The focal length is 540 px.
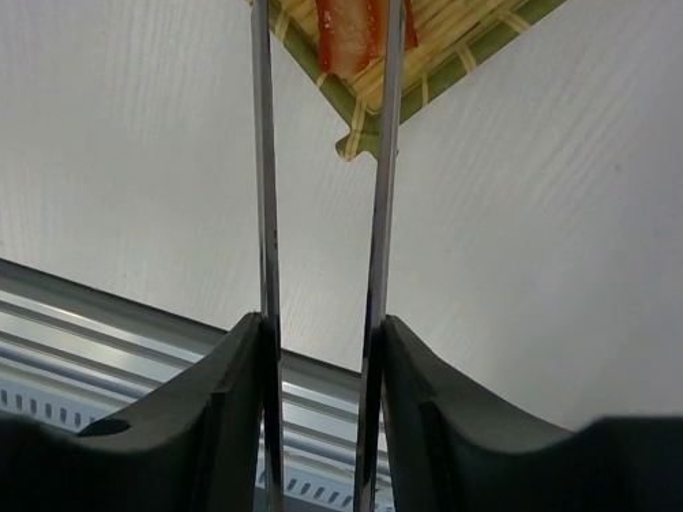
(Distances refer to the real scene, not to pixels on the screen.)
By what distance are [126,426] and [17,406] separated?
386 millimetres

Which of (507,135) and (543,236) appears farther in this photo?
(543,236)

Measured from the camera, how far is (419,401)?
0.285 ft

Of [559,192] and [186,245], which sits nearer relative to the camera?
[559,192]

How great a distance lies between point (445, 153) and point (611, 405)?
19.9 centimetres

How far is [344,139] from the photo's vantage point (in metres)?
0.206

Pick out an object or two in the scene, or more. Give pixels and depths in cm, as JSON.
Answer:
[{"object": "aluminium rail", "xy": [51, 304], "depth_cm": 31.7}]

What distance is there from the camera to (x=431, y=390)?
0.297 ft

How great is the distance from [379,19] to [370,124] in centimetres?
3.7

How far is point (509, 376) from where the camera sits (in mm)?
316

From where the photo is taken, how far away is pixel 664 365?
0.299 m

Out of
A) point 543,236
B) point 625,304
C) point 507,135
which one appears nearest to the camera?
point 507,135

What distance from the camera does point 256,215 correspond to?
0.264 meters

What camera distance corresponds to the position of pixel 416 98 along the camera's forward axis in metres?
0.200

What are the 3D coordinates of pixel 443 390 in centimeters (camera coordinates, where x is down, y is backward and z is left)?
(2.3, -9.1, -1.7)

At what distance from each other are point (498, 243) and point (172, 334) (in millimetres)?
197

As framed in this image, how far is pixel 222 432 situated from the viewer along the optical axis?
83mm

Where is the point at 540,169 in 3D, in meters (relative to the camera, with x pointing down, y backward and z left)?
(-0.038, -0.234, -0.087)
